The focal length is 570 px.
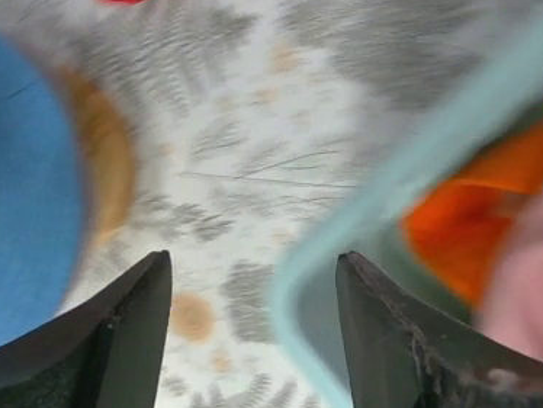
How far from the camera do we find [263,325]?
1.347ft

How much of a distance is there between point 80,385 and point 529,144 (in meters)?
0.266

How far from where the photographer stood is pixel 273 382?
16.36 inches

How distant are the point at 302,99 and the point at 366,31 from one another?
0.058 meters

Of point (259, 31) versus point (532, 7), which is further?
point (259, 31)

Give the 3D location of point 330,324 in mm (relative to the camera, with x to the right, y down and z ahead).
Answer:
(26, 53, 254)

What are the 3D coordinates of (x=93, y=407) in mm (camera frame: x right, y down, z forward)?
(-25, 29, 80)

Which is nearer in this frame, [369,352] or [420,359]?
[420,359]

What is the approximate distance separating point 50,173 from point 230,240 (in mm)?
138

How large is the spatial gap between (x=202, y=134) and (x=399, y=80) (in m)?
0.142

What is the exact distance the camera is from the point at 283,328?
23.7 centimetres

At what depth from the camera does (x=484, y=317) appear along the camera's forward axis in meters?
0.268

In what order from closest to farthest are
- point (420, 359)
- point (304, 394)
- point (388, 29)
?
1. point (420, 359)
2. point (388, 29)
3. point (304, 394)

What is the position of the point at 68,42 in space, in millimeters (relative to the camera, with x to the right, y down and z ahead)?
(-158, -125, 434)

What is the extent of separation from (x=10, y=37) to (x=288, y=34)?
243mm

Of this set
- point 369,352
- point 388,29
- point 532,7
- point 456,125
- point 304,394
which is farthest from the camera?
point 304,394

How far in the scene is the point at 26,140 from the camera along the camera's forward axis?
1.044ft

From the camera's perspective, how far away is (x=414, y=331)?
9.1 cm

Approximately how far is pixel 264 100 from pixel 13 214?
0.565 feet

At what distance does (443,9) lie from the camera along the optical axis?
328mm

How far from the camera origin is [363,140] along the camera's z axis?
35.9 cm

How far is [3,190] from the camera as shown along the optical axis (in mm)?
303

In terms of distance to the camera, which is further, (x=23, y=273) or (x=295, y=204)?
(x=295, y=204)
